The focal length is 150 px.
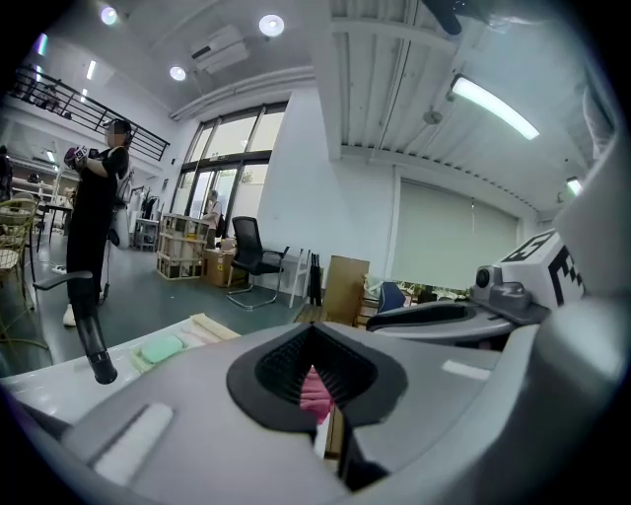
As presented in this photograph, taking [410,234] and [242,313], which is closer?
[242,313]

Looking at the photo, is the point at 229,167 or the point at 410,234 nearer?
the point at 410,234

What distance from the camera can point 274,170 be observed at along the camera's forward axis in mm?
2533

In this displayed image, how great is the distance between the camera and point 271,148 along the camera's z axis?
9.485ft

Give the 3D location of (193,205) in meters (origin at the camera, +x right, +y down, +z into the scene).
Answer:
(-3.041, -1.131, 3.253)

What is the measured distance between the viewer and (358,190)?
226.9 centimetres

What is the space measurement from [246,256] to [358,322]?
1.694 metres

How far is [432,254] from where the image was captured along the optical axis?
213.1 centimetres

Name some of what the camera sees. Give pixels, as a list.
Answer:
- person [93,217]

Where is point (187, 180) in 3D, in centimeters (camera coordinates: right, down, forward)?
(-350.9, -195.5, 336.0)

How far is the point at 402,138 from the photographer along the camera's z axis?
1.714 metres

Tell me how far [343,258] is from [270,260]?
1099 mm

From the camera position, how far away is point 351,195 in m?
2.287

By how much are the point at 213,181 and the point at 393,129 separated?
3.931m

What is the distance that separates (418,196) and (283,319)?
284.6cm

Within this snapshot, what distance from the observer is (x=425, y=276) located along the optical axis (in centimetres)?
214.5

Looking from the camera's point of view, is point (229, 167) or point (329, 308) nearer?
point (329, 308)

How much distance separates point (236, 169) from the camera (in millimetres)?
3075
